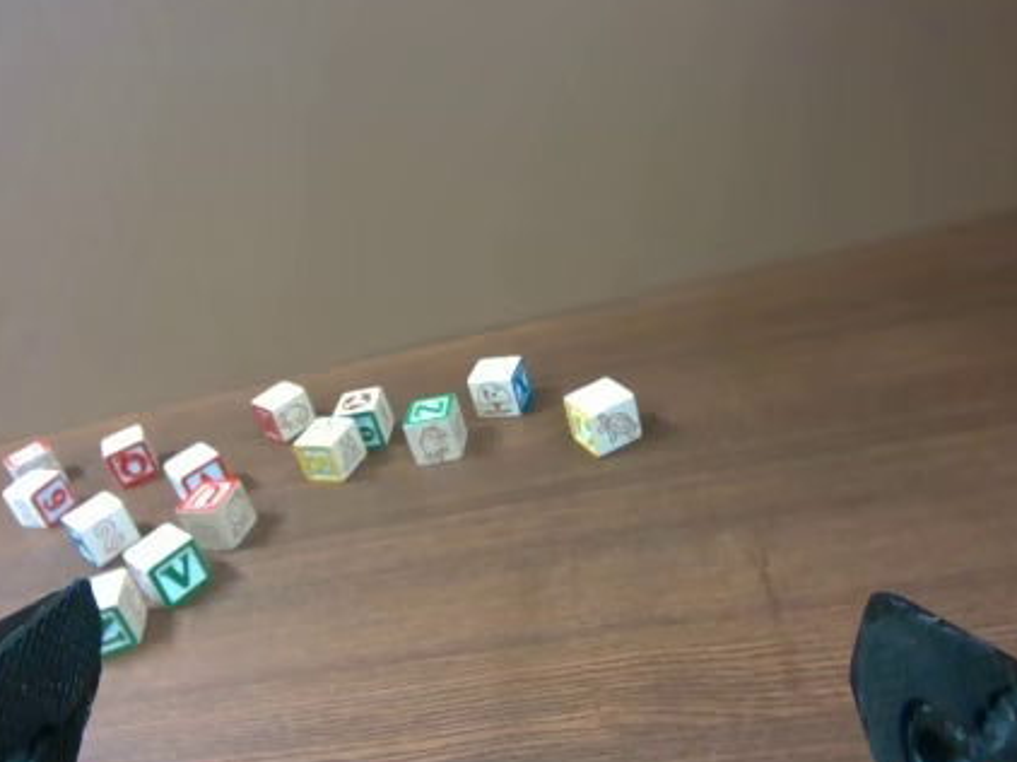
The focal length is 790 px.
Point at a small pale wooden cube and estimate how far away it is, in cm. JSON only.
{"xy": [102, 526], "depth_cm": 47.4}
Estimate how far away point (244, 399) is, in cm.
65.0
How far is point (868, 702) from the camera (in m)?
0.091
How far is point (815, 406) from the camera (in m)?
0.433
